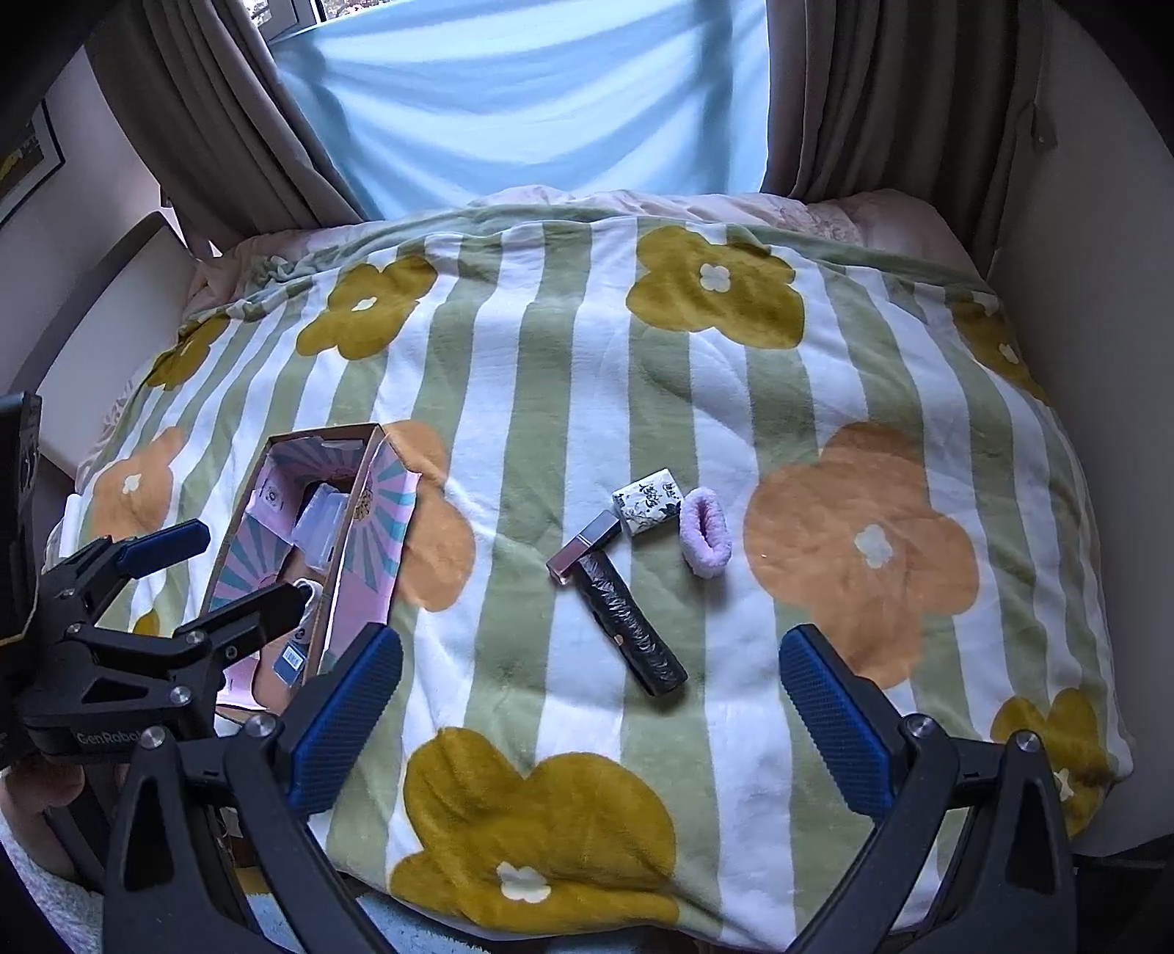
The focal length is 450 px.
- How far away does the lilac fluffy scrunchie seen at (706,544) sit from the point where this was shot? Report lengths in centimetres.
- 38.1 centimetres.
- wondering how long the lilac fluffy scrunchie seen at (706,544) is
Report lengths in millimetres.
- 80 millimetres.
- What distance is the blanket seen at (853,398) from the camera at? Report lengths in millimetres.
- 428 millimetres.
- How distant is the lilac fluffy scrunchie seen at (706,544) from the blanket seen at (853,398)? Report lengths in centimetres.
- 25.0 centimetres.
